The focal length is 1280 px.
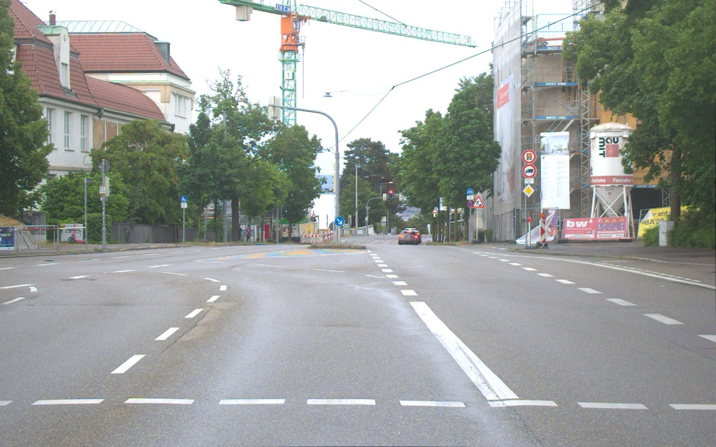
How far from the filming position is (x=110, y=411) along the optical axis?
9.44m

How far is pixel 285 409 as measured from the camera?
9.44 meters

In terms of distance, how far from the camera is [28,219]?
180 ft

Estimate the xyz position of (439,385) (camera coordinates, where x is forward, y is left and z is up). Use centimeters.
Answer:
(1096, -72, -142)

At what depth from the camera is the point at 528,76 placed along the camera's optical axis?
252 ft

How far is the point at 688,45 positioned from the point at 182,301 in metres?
24.8

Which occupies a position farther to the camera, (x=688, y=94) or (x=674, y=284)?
(x=688, y=94)

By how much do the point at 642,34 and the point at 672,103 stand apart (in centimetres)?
808

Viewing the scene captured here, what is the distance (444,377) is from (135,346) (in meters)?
4.01

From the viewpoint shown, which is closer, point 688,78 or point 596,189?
point 688,78

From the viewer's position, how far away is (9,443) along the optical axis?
8133 mm

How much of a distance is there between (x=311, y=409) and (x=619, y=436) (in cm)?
230

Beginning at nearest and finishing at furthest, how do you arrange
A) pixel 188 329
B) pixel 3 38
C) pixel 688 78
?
1. pixel 188 329
2. pixel 688 78
3. pixel 3 38

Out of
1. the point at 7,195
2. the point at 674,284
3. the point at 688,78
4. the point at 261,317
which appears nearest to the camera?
the point at 261,317

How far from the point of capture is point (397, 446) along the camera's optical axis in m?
8.20

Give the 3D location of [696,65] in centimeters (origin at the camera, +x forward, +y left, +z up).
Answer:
(3822, -1019, 456)

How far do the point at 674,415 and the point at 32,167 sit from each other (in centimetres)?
5512

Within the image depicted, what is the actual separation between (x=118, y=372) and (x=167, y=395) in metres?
1.79

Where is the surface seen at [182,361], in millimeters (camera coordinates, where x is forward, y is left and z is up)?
(12518, 1695, -1392)

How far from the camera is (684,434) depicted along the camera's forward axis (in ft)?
28.8

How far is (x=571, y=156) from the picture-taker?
2830 inches

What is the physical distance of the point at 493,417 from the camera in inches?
367

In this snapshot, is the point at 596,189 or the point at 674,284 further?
the point at 596,189
